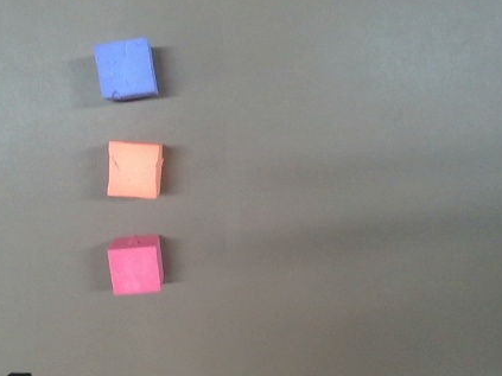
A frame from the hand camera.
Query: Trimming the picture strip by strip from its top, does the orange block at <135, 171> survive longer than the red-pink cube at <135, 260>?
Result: No
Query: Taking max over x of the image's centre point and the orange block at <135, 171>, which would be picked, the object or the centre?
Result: The centre
